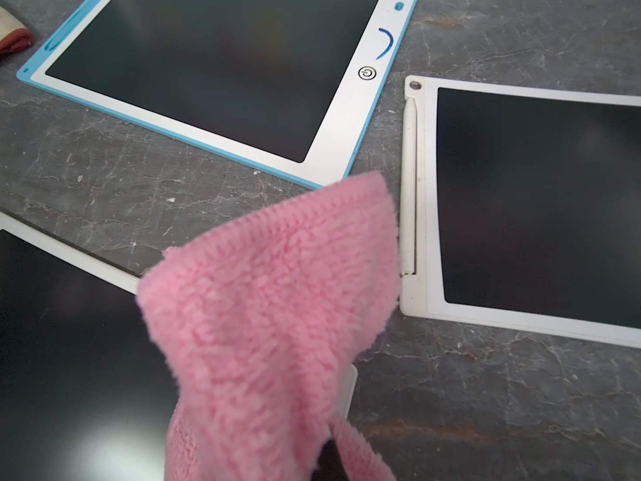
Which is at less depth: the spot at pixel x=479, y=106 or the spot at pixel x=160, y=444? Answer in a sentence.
It looks like the spot at pixel x=160, y=444 is nearer.

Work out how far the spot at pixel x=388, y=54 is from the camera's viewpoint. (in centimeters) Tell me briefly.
About 23.5 centimeters from the camera.

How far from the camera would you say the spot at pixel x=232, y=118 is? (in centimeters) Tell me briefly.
20.8 centimeters.

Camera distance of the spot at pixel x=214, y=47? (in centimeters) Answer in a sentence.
The camera is 23.6 centimeters from the spot at pixel x=214, y=47.

